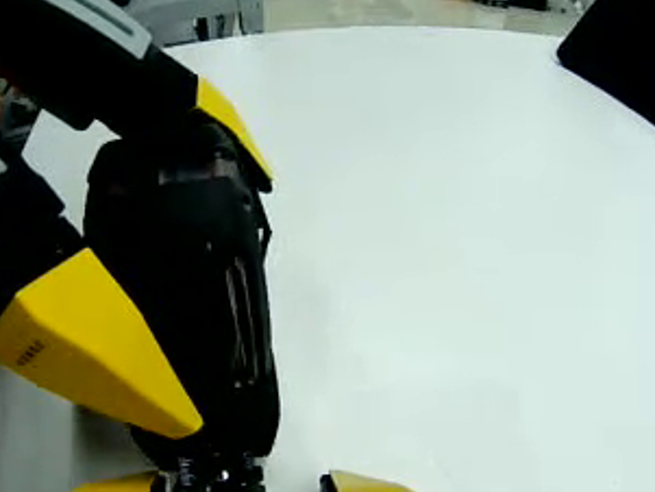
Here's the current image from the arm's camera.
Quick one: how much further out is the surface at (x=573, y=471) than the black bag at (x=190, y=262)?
about 0.038 meters
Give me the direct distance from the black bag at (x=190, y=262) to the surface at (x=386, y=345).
about 0.098 meters
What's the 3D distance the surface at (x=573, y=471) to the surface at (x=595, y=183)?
about 0.202 meters
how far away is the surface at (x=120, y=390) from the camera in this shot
about 0.080 meters
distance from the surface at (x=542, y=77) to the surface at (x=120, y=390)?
about 0.470 meters
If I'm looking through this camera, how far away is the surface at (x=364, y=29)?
about 0.476 meters
